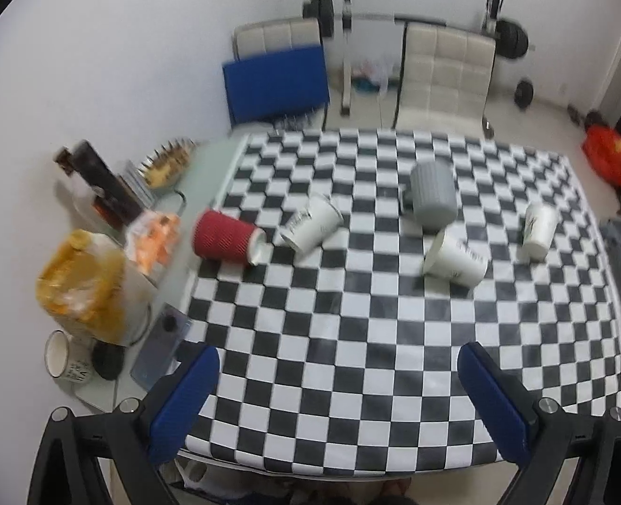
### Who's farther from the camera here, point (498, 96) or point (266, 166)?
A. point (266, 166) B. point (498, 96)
B. point (498, 96)

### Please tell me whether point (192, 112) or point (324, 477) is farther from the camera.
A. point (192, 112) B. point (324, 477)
A. point (192, 112)

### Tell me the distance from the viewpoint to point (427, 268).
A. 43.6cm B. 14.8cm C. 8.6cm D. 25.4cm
A. 43.6cm

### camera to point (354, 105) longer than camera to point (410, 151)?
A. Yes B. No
A. Yes

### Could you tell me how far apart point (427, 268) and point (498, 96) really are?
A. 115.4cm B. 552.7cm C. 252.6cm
C. 252.6cm

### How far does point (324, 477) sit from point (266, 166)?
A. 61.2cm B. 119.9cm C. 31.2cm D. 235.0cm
A. 61.2cm

